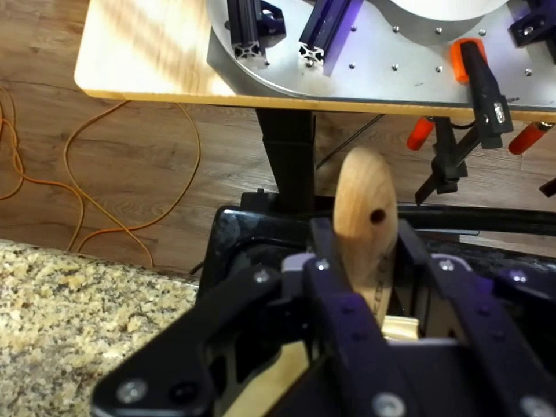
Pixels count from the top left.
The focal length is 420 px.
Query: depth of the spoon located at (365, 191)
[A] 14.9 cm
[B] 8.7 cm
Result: [A]
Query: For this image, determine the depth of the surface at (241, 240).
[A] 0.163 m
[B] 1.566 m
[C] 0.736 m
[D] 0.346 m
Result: [D]
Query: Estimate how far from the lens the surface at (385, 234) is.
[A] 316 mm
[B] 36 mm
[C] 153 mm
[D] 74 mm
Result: [C]
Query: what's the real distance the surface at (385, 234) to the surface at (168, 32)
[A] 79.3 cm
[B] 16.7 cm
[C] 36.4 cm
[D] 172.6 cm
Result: [C]
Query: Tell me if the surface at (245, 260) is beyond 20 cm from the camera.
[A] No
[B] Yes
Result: [B]
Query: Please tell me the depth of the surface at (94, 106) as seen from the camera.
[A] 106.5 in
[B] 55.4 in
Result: [B]
